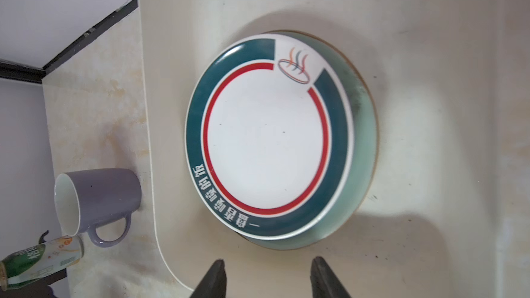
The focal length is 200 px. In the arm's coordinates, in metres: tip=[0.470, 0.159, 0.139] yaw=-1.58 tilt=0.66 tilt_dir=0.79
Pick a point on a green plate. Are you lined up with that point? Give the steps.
Green plate: pixel (358, 175)
Spot straight below the gripper: (317, 214)
Error right in the image ≈ 0.032 m
Error up in the image ≈ 0.031 m
Image right, in the arm's axes = (cos(yaw), sin(yaw)) = (cos(-1.58), sin(-1.58)) = (-0.009, -1.000)
Image up, in the arm's axes = (-sin(yaw), cos(yaw)) = (1.000, -0.009)
Move = error right × image right + error up × image up = 0.032 × (-0.009, -1.000) + 0.031 × (1.000, -0.009) = (0.031, -0.032) m
Goal = tip + move = (0.470, 0.159) + (0.031, -0.032) = (0.501, 0.127) m
Distance to move = √(0.031² + (-0.032)²) = 0.045 m
Lined up (within 0.02 m)? 0.045 ≥ 0.02, so no
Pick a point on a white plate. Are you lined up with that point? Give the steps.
White plate: pixel (268, 131)
Spot straight below the gripper: (317, 214)
Error right in the image ≈ -0.052 m
Error up in the image ≈ 0.069 m
Image right, in the arm's axes = (cos(yaw), sin(yaw)) = (cos(-1.58), sin(-1.58)) = (-0.009, -1.000)
Image up, in the arm's axes = (-sin(yaw), cos(yaw)) = (1.000, -0.009)
Move = error right × image right + error up × image up = -0.052 × (-0.009, -1.000) + 0.069 × (1.000, -0.009) = (0.069, 0.051) m
Goal = tip + move = (0.470, 0.159) + (0.069, 0.051) = (0.539, 0.210) m
Distance to move = √(0.069² + 0.051²) = 0.086 m
Lined up (within 0.02 m)? 0.086 ≥ 0.02, so no
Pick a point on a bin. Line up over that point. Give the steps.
Bin: pixel (425, 138)
Spot straight below the gripper: (317, 214)
Error right in the image ≈ 0.078 m
Error up in the image ≈ 0.060 m
Image right, in the arm's axes = (cos(yaw), sin(yaw)) = (cos(-1.58), sin(-1.58)) = (-0.009, -1.000)
Image up, in the arm's axes = (-sin(yaw), cos(yaw)) = (1.000, -0.009)
Move = error right × image right + error up × image up = 0.078 × (-0.009, -1.000) + 0.060 × (1.000, -0.009) = (0.059, -0.079) m
Goal = tip + move = (0.470, 0.159) + (0.059, -0.079) = (0.529, 0.080) m
Distance to move = √(0.059² + (-0.079)²) = 0.099 m
Lined up to begin with (within 0.02 m)? 0.099 ≥ 0.02, so no
